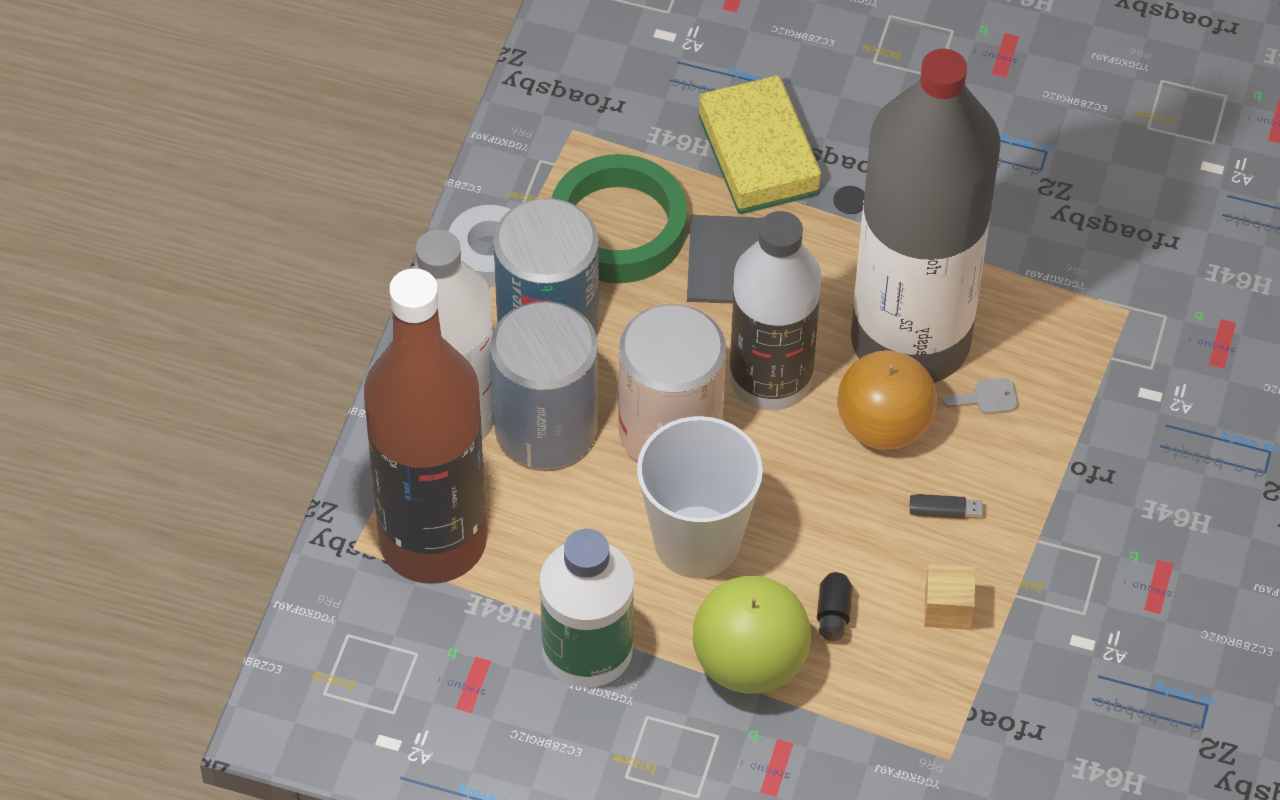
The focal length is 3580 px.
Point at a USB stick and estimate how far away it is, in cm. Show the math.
Location: (944, 506)
Endpoints: (910, 504), (981, 508)
Span in pixels = √((981 − 910)² + (508 − 504)²) = 71 px
Actual span ≈ 5.0 cm
Distance from the camera = focal length × actual span / span in pixels = 3580 × 5.0 / 71 = 252.1 cm
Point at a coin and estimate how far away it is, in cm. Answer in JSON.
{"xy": [849, 199], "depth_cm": 267.8}
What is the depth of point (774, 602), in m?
2.403
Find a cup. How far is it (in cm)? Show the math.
Location: (698, 493)
Endpoints: (687, 418), (724, 569)
Span in pixels = √((724 − 687)² + (569 − 418)²) = 155 px
Actual span ≈ 11.1 cm
Distance from the camera = focal length × actual span / span in pixels = 3580 × 11.1 / 155 = 256.4 cm
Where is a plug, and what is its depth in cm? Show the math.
Location: (834, 605)
Endpoints: (831, 640), (837, 572)
Span in pixels = √((837 − 831)² + (640 − 572)²) = 68 px
Actual span ≈ 4.9 cm
Distance from the camera = focal length × actual span / span in pixels = 3580 × 4.9 / 68 = 258.0 cm
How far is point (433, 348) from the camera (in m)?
2.300
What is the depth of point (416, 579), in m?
2.490
